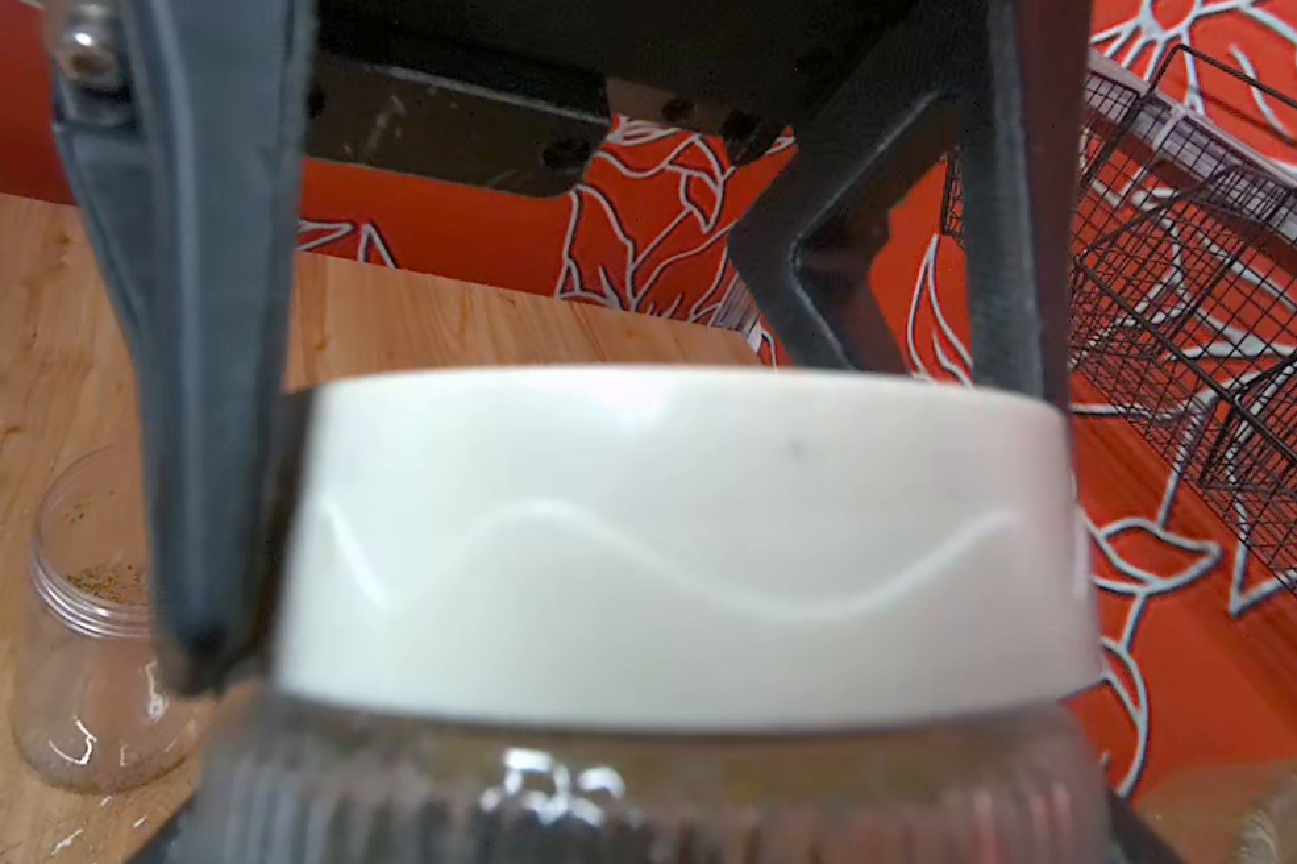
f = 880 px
Input: Give me a length estimate for the white lid at (576,547).
Options: 2.6 inches | 4.7 inches
Output: 2.6 inches
Input: Distance of the jar at (645,817) from the lens?
Options: 3.9 inches | 1.3 inches | 2.2 inches
Output: 2.2 inches
